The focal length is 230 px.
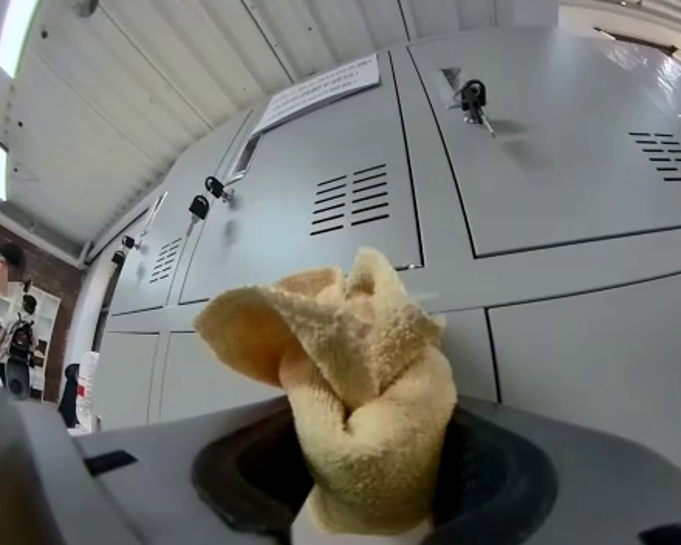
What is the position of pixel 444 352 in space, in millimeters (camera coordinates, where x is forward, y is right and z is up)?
(110, 53, -42)

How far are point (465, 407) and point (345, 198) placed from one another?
16.6 centimetres

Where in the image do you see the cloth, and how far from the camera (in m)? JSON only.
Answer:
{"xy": [342, 378], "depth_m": 0.069}

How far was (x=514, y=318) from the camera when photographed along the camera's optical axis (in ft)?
0.325

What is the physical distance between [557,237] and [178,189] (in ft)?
1.837

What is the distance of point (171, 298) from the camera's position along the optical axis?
256 millimetres

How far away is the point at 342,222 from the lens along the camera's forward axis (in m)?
0.178

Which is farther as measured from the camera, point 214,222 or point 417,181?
point 214,222

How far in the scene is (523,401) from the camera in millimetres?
82

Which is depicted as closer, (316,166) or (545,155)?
(545,155)

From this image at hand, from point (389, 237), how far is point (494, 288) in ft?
0.244

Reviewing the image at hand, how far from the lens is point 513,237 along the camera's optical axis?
0.115m

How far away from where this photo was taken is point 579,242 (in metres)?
0.093

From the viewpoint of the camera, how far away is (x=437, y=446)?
6.0 cm

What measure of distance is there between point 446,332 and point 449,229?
65mm

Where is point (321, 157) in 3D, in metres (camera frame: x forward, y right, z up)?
(0.230, -0.022, 0.119)

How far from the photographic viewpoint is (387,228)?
0.514 feet

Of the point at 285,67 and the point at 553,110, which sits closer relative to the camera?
the point at 553,110
